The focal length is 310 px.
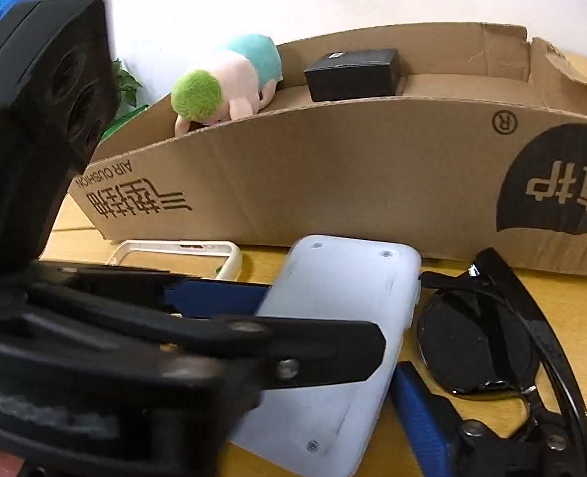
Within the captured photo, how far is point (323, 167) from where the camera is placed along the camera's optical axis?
13.2 centimetres

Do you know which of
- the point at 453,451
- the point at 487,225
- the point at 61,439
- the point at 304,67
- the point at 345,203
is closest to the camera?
the point at 61,439

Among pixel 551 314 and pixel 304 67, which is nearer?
pixel 551 314

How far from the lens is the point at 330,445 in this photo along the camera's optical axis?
85mm

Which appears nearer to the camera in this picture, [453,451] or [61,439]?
[61,439]

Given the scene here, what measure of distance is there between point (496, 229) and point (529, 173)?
0.033m

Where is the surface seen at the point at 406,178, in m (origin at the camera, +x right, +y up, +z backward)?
(0.046, 0.026, -0.120)

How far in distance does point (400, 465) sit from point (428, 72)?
0.434m

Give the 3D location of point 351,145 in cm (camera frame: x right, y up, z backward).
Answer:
(2.3, 3.7, -11.9)

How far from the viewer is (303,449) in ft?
0.285

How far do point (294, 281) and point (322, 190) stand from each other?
0.044 m

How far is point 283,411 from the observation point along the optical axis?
9.7cm

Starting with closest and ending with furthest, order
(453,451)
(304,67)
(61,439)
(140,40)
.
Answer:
(61,439) → (453,451) → (304,67) → (140,40)

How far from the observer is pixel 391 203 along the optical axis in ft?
0.433

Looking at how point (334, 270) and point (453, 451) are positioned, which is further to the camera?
point (334, 270)

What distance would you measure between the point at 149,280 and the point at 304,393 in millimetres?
78

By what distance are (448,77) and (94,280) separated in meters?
0.425

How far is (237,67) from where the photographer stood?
1.046 ft

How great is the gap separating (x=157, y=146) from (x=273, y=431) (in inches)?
6.06

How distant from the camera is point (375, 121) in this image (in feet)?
0.353

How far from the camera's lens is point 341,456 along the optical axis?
0.272 ft

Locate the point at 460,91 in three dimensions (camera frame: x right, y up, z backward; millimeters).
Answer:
(187, 175, -289)

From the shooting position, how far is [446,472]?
5.4 cm
